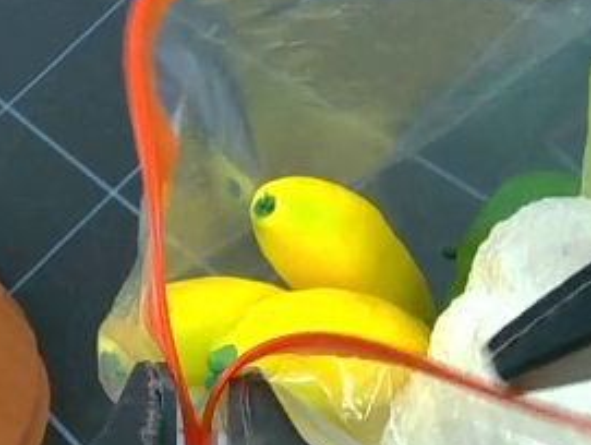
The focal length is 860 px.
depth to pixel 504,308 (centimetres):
18.9
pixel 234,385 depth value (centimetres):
13.2
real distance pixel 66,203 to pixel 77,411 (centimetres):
12.2
